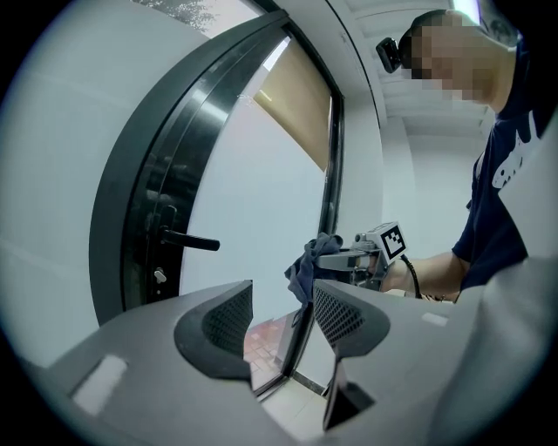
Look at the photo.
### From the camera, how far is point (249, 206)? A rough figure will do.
0.40 meters

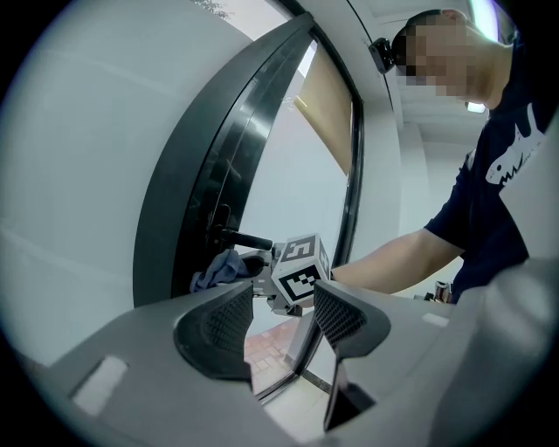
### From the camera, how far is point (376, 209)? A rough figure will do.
0.75 meters

